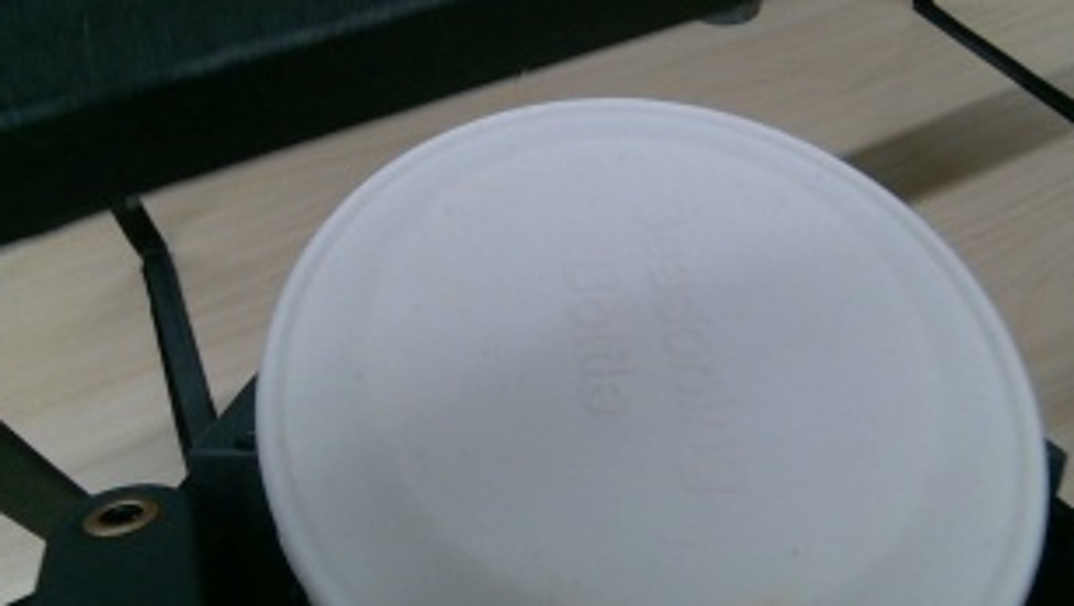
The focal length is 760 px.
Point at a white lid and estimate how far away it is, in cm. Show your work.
Pixel: (655, 439)
Endpoints: (260, 425), (1040, 425)
Size in the image = 1040 − 260 = 780 px
Actual size ≈ 7.4 cm
Depth = focal length × actual size / size in the image = 760 × 7.4 / 780 = 7.2 cm
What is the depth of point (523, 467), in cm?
6.9
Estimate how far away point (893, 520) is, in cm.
6.7
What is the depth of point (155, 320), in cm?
33.2
